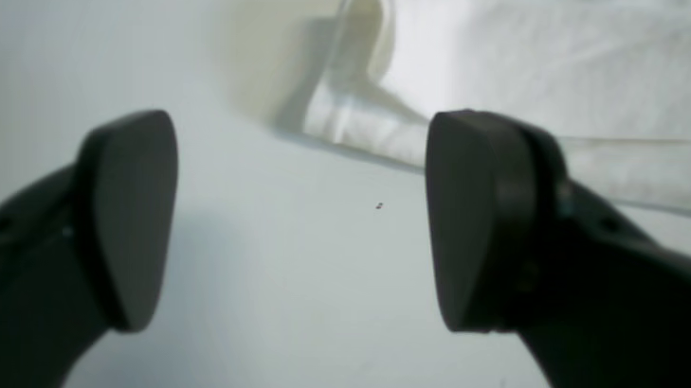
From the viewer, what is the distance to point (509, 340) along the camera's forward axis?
0.194 meters

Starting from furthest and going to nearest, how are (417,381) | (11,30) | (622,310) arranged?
(11,30) → (417,381) → (622,310)

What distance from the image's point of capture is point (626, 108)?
20.8 cm

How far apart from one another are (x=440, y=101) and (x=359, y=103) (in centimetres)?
3.5

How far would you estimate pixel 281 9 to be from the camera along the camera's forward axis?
0.822 feet

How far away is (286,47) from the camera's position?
244 millimetres

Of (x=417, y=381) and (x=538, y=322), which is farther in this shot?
(x=417, y=381)

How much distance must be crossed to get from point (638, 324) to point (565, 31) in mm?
184

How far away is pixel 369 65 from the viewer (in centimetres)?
23.3

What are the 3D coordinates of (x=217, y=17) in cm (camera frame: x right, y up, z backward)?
(-6.6, 9.1, -25.7)

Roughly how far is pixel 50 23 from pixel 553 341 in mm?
304

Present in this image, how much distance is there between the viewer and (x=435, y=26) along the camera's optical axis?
232 mm

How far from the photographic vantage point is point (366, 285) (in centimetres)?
20.8

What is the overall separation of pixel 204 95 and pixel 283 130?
47 mm

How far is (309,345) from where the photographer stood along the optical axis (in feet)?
0.676

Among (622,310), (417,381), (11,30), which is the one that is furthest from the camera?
(11,30)

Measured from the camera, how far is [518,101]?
0.217m

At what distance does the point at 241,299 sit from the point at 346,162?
73 millimetres

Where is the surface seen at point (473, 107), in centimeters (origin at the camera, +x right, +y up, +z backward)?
(5.4, 3.7, -22.0)

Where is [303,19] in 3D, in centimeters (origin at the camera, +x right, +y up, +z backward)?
(-2.1, 8.5, -24.7)

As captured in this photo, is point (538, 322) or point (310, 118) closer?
point (538, 322)

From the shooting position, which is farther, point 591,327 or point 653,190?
point 653,190

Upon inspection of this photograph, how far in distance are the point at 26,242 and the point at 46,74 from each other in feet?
0.800
